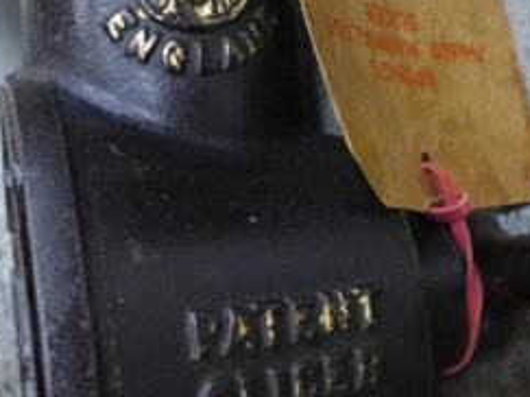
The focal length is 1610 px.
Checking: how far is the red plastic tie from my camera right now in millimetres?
456 mm
